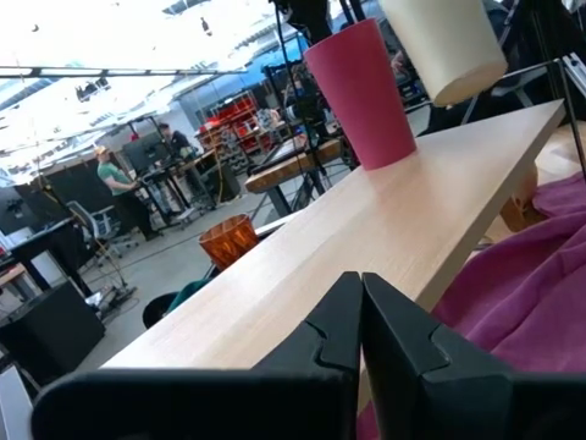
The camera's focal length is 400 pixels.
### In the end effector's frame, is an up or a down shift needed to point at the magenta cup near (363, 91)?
up

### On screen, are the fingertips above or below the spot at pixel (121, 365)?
Above.

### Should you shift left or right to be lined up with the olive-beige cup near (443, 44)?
right

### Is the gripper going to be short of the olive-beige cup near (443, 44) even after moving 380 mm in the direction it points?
No.

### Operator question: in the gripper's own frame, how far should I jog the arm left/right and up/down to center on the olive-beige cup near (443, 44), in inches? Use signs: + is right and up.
[3.0, 3.2]

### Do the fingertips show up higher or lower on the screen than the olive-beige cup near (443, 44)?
Lower.

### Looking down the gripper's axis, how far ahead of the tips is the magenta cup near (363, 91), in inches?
11.8

